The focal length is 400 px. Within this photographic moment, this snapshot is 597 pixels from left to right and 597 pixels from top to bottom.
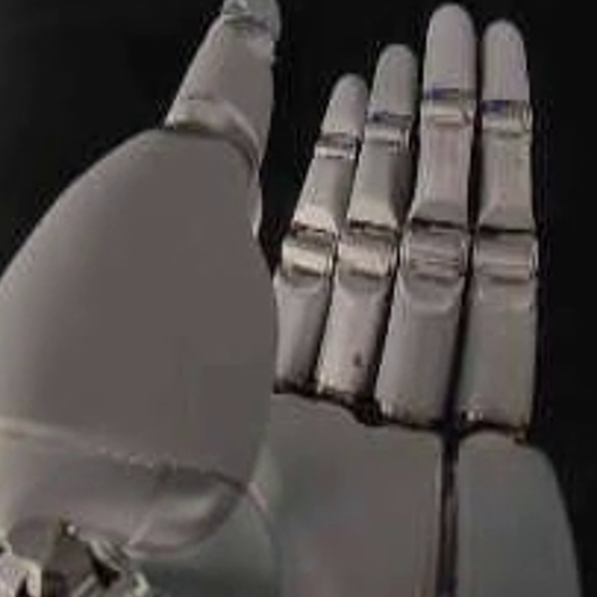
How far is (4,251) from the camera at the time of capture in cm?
86.0

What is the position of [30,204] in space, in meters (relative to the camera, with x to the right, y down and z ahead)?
(-0.662, -0.157, 0.846)

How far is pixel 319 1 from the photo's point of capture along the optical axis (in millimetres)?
673

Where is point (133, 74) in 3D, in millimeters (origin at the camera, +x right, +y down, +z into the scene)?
(-363, -388, 776)

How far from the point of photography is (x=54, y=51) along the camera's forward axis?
84.5 cm

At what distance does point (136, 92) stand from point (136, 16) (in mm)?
166

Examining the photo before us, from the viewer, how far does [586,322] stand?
18.98 inches

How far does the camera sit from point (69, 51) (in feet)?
2.73

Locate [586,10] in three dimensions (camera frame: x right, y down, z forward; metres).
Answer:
(0.523, -0.350, 0.529)

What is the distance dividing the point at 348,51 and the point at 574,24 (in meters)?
0.41

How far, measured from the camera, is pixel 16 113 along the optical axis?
87.4cm

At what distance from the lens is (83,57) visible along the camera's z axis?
81.5 cm

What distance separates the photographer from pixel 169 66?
0.75 meters

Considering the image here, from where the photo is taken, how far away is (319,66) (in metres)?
0.68
